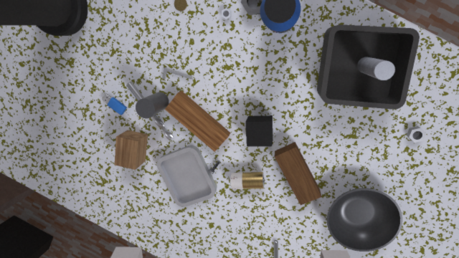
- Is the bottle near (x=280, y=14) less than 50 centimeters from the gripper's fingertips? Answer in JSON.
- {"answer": true}
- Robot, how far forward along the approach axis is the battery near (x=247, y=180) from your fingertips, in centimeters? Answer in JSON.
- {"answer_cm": 29.2}
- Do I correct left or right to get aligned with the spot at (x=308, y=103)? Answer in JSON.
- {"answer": "right"}
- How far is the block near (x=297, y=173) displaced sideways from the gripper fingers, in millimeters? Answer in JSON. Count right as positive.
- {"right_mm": 96}
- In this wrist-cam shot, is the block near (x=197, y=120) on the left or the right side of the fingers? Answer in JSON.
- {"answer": "left"}
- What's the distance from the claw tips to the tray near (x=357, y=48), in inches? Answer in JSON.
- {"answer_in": 14.2}
